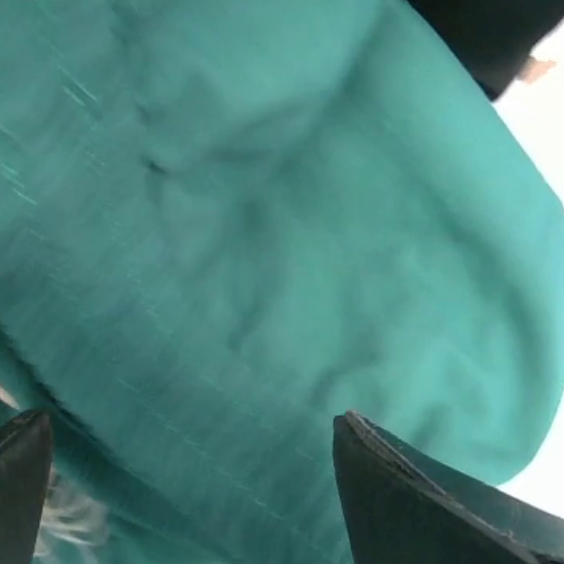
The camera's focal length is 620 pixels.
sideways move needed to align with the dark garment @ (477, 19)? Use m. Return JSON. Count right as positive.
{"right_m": 0.099}

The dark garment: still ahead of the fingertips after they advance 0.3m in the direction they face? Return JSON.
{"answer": false}

